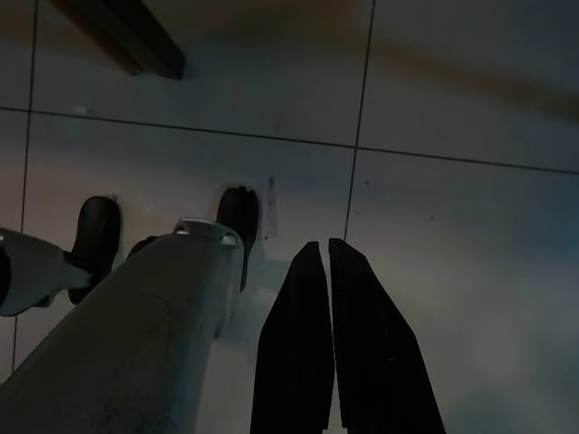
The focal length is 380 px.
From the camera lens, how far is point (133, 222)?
0.65 metres

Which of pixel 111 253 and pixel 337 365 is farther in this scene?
pixel 111 253

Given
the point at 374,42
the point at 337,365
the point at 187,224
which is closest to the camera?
the point at 337,365

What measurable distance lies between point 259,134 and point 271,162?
5.3cm

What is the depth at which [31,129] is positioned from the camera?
0.64 m

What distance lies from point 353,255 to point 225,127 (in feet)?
1.92

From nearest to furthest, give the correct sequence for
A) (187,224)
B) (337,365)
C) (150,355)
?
(337,365) < (150,355) < (187,224)

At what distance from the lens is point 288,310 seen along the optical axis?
76 mm

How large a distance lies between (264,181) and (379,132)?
215 mm

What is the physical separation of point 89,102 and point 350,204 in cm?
48.5

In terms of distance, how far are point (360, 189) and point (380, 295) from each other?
0.58 m

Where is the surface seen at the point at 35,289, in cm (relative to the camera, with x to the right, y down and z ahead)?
(-29.9, 8.5, 43.7)

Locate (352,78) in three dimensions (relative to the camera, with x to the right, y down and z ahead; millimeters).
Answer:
(108, -240, 636)

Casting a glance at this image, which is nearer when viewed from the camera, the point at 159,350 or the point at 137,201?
the point at 159,350

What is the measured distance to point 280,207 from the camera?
2.135 feet

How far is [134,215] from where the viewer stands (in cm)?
65.2

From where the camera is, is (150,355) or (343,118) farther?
(343,118)

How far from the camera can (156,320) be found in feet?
0.51

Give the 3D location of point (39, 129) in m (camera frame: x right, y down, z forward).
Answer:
(-0.435, -0.152, 0.640)

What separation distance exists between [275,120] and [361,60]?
18.0 cm

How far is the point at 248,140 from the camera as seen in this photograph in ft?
2.10

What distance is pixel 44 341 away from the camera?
140 mm

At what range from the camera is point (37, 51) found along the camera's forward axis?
62.9 cm
